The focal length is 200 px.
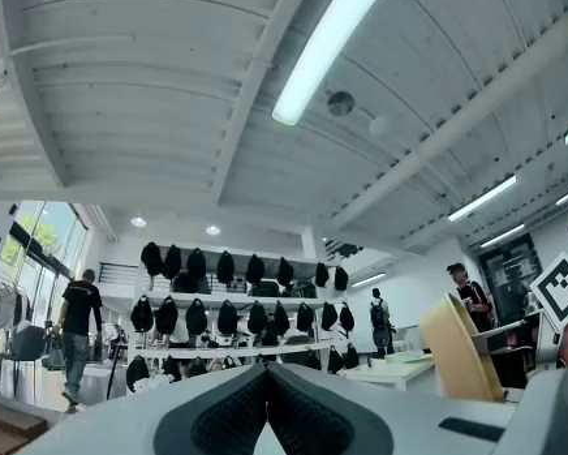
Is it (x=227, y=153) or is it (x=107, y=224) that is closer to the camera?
(x=227, y=153)

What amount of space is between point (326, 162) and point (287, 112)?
0.995 m

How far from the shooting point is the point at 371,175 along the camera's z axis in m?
2.464

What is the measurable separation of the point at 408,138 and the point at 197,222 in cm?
598.9

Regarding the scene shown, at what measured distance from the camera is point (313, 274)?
7.340ft

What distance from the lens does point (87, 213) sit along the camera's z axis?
14.348ft

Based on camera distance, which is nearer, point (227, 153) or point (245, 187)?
point (227, 153)

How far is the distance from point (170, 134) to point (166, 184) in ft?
2.298

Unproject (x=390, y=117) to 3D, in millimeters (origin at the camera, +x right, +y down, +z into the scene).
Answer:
(1036, -1089, 1784)

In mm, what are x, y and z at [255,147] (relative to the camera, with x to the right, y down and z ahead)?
(-267, -811, 1969)

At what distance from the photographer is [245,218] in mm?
2540

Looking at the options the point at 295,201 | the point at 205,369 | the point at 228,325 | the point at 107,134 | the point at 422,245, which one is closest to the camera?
the point at 205,369

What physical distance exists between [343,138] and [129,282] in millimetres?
7210

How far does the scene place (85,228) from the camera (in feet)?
15.571

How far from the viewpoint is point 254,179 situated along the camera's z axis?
2.336 m

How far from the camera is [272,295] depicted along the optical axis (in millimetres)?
1810

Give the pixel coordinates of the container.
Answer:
(460, 351)

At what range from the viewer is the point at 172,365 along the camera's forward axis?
2.944ft
